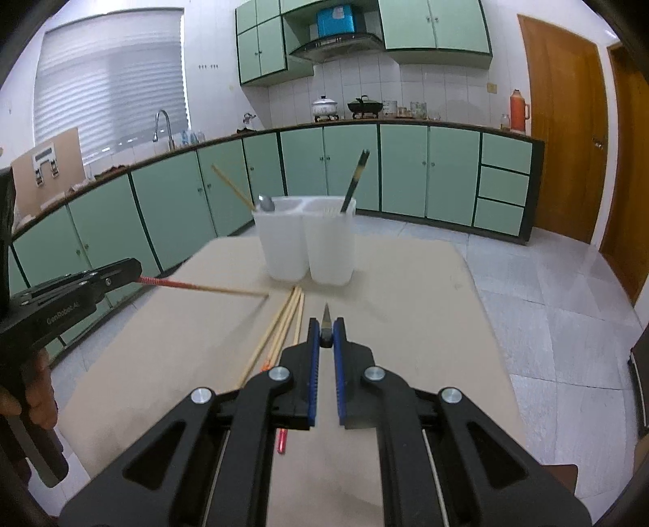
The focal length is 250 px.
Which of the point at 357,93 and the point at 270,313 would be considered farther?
the point at 357,93

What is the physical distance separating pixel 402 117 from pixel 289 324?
1799mm

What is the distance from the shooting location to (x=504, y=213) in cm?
136.4

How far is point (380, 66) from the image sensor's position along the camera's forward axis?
166.6cm

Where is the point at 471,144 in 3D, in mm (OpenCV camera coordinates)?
(948, -783, 1275)

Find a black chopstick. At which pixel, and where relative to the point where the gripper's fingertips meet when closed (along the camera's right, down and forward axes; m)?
(356, 178), offset (0.034, -0.138, 0.150)

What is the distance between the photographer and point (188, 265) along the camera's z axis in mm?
484

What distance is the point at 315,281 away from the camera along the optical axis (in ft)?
1.31

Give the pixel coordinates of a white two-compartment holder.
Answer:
[308,247]

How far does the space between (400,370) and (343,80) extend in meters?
2.52

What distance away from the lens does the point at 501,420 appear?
16.5cm

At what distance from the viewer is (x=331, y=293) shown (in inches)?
14.66

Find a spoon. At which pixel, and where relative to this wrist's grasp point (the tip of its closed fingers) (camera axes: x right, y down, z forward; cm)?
(267, 204), offset (-9.7, -13.6, 26.0)

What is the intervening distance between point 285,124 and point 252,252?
2.54 meters

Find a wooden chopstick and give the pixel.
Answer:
(232,186)

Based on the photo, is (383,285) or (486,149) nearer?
(383,285)

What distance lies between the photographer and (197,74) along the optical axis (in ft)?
5.08

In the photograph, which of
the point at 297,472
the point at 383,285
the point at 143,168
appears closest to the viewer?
the point at 297,472

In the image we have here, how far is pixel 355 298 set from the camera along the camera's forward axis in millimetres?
357

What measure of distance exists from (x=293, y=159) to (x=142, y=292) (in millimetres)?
1631

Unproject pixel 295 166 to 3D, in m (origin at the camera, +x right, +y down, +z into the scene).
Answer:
(-0.278, -0.885, 2.092)
